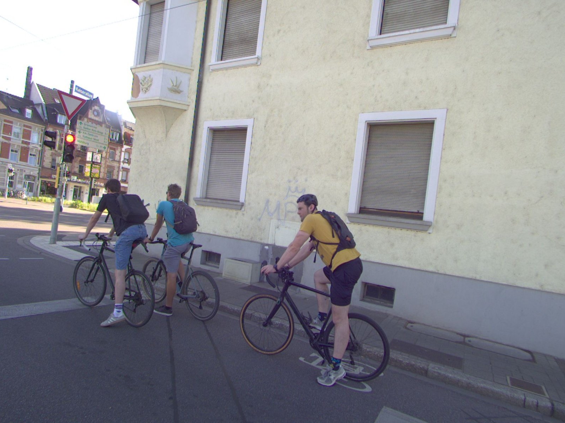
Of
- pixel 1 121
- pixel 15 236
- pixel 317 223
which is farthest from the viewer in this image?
pixel 1 121

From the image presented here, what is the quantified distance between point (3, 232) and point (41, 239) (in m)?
1.78

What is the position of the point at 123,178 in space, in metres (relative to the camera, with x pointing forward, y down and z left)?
(66.12, -6.16, 30.85)

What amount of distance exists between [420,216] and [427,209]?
0.92ft

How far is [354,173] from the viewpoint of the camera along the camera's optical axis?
692 cm

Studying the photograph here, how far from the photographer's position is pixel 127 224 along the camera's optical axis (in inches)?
169

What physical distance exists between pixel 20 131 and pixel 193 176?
2212 inches

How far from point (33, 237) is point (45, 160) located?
52.5 m

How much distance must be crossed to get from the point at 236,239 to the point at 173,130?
3.61 meters

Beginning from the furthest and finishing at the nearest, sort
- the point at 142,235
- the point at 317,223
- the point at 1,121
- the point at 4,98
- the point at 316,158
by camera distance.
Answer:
the point at 4,98 > the point at 1,121 > the point at 316,158 > the point at 142,235 > the point at 317,223

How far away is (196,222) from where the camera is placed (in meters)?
5.00

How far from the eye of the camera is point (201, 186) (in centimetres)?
880

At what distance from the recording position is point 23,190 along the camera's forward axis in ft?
167

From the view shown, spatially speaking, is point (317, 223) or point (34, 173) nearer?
point (317, 223)

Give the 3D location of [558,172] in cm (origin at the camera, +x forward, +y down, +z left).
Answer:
(549, -56, -414)

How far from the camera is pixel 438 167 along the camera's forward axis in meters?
6.23

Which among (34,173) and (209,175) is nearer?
(209,175)

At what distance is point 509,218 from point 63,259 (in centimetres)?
914

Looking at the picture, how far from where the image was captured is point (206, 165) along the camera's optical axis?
8802 mm

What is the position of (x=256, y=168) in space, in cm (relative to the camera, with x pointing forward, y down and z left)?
(804, -95, 61)

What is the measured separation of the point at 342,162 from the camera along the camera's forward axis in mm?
7048

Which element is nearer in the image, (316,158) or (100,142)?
(316,158)

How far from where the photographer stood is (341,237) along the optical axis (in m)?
3.60
